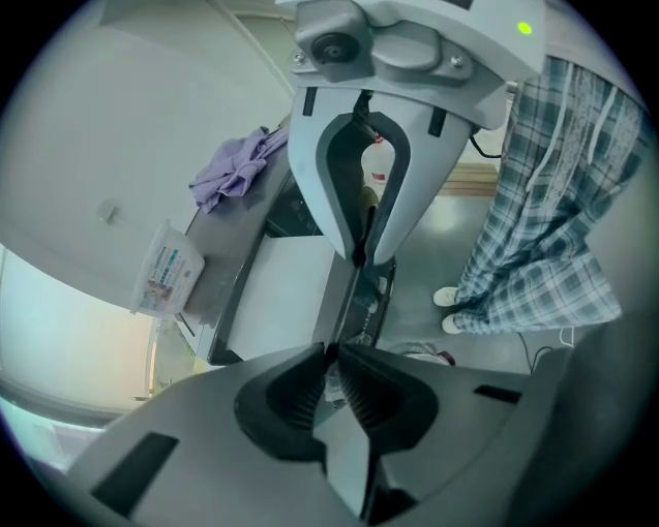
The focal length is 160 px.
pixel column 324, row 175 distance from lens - 0.09 m
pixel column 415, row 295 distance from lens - 0.84 m
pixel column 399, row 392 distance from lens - 0.05 m
